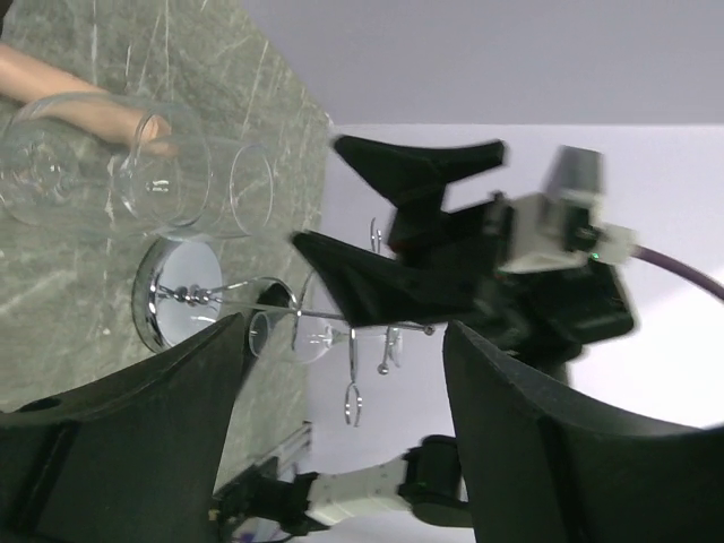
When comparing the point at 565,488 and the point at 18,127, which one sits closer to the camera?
the point at 565,488

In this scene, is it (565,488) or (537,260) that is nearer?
(565,488)

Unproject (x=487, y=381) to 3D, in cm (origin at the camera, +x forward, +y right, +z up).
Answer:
(9.7, 2.8, -2.4)

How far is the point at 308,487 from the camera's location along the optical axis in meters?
0.705

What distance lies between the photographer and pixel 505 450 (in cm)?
8.5

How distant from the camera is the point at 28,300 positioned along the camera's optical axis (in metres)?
0.355

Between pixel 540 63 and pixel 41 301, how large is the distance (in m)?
0.767

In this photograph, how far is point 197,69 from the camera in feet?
1.771

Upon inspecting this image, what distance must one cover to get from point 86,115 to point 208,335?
33.4cm

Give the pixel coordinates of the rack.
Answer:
(352, 356)

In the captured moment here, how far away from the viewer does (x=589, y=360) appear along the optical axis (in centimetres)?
92.7

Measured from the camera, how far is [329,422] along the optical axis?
1030mm

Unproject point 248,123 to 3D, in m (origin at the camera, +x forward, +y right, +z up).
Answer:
(0.670, -0.170, 0.228)

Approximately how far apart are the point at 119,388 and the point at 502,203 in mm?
264

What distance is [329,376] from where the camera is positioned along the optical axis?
1030 mm

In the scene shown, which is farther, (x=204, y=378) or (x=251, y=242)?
(x=251, y=242)

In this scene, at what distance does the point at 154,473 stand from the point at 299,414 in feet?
3.067

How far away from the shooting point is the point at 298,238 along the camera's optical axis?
26.4 cm
